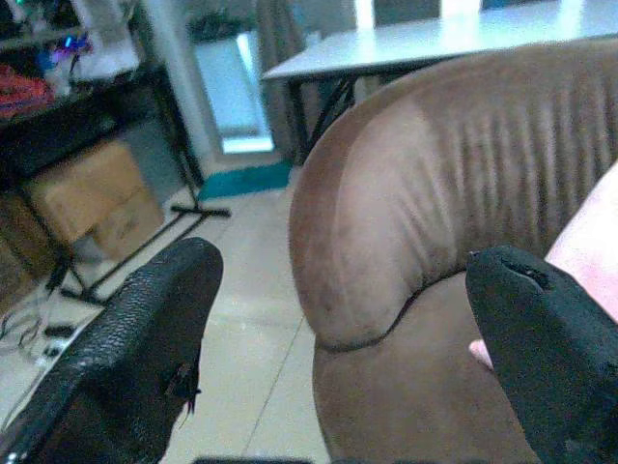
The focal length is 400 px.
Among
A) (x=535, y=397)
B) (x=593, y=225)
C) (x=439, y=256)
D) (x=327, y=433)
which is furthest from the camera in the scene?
(x=439, y=256)

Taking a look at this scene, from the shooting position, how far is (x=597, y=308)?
6.6 centimetres

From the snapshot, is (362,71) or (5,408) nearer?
(362,71)

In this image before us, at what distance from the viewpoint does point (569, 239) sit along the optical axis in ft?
1.561

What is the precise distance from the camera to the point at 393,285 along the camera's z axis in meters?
0.636

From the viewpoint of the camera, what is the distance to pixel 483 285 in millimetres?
93

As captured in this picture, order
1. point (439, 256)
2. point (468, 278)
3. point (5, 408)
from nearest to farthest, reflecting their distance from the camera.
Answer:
1. point (468, 278)
2. point (439, 256)
3. point (5, 408)

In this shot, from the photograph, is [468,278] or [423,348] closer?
[468,278]

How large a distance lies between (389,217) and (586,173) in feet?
1.091

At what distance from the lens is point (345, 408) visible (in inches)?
22.12

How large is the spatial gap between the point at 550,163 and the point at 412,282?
302mm

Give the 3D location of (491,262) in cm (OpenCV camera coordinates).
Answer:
(4.0, 0.7, 9.0)

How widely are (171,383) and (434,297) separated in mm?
672

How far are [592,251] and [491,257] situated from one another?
0.427 metres

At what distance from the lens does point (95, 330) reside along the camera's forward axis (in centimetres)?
6.3

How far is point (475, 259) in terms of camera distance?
9.8 cm

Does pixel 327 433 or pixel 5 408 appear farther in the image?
pixel 5 408

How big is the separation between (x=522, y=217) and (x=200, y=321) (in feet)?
2.343

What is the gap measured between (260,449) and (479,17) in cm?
127.3

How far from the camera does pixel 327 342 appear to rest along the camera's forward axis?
62.6 centimetres

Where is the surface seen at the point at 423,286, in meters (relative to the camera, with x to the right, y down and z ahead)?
(0.194, 0.101, 0.717)

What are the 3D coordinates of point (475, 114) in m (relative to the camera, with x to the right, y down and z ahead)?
(0.270, -0.197, 0.671)

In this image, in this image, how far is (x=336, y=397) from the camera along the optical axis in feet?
1.905
